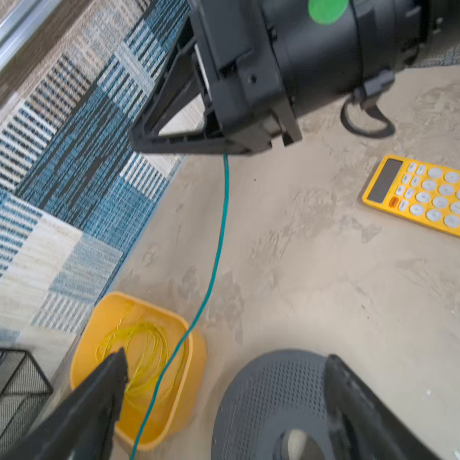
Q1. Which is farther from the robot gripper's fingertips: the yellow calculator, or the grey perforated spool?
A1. yellow calculator

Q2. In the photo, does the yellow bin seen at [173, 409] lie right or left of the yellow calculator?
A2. left

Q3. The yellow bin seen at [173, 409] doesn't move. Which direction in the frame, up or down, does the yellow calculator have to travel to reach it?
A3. down

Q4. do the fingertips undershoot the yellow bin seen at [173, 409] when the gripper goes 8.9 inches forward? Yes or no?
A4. No.

